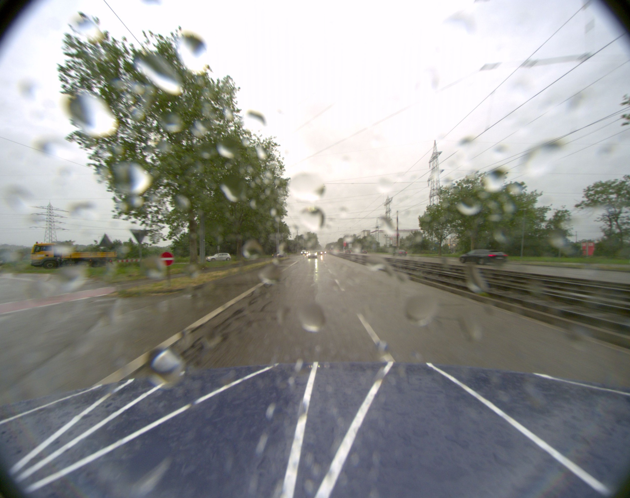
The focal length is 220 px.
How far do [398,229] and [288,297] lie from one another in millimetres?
57303

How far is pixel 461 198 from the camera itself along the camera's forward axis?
3424 centimetres

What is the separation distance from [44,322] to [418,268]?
19898 mm

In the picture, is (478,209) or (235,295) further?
(478,209)

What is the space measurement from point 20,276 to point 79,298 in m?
15.7

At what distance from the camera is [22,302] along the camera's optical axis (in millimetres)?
8426

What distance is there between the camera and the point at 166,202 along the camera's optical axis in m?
15.0

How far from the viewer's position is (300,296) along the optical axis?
7849 millimetres

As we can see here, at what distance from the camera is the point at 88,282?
13.5 meters

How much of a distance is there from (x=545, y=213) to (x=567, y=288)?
5429 cm

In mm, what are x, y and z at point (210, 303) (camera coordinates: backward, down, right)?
(-7155, 1684, -3406)

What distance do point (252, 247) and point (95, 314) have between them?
5464 cm

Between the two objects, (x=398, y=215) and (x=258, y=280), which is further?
(x=398, y=215)

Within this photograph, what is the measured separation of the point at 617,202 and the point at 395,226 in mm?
35992

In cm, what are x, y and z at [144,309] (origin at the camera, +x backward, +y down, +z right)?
(-658, 172, -510)

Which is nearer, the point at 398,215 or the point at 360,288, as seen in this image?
the point at 360,288

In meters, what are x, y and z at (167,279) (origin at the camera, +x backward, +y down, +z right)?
(-13.42, 1.69, -9.00)

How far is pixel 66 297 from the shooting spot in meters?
9.09

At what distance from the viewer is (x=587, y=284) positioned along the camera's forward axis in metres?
8.91

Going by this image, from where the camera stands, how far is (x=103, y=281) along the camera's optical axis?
43.1 ft

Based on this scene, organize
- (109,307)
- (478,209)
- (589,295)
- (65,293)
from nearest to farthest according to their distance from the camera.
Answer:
(109,307) < (589,295) < (65,293) < (478,209)

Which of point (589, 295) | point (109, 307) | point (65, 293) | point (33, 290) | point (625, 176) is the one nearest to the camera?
point (109, 307)

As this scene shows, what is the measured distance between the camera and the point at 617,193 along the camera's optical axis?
33.9 metres
